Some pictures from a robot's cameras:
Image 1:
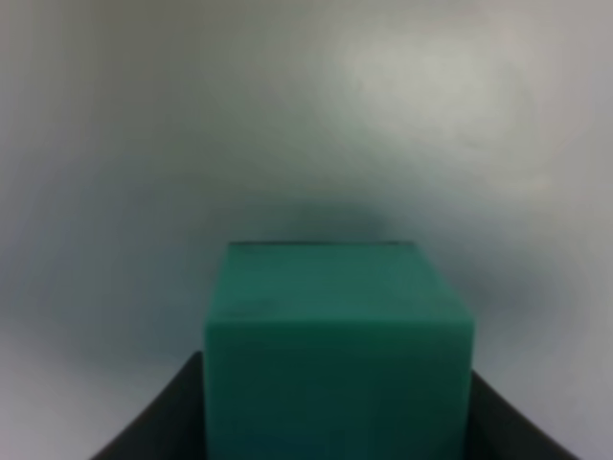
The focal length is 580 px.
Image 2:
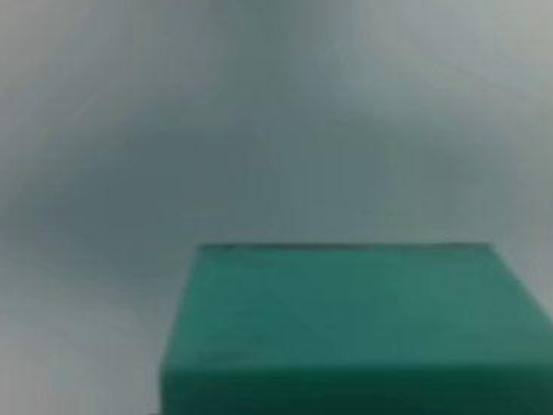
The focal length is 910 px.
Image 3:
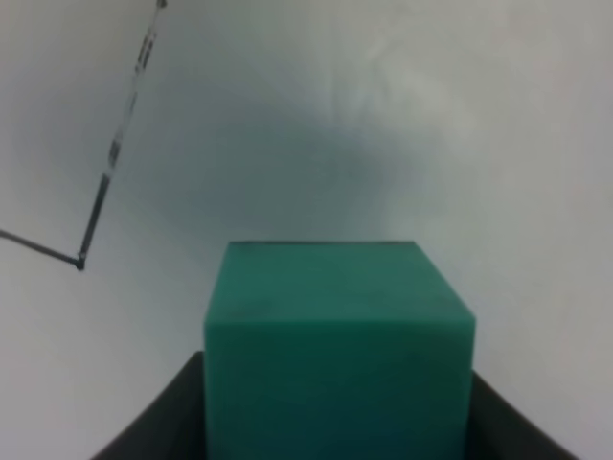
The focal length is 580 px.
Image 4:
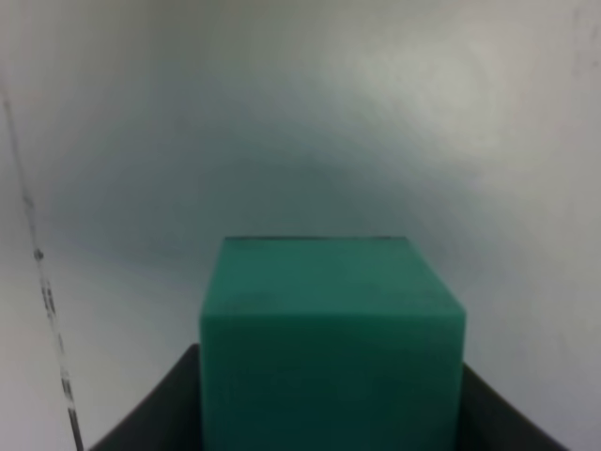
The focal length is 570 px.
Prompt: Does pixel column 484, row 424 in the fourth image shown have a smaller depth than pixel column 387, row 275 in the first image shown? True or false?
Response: true

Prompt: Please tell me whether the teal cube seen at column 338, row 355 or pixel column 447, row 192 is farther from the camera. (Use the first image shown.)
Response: pixel column 447, row 192

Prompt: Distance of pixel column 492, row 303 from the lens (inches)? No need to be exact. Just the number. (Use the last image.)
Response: 7

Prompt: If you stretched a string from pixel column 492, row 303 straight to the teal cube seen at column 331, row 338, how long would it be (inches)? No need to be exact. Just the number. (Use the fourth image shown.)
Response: 5

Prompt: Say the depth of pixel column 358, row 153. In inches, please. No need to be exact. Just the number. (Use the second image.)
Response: 7

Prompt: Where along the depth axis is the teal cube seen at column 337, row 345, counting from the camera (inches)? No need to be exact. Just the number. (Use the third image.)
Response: 3

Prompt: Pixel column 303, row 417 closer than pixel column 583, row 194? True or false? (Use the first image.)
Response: true

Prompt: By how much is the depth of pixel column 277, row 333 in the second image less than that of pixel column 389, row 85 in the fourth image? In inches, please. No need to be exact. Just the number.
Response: 3

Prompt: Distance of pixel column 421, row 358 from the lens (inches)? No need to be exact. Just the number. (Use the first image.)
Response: 4

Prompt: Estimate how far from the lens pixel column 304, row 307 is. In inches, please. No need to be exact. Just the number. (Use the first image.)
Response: 4

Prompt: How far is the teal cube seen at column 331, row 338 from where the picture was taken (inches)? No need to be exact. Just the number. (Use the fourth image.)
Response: 4

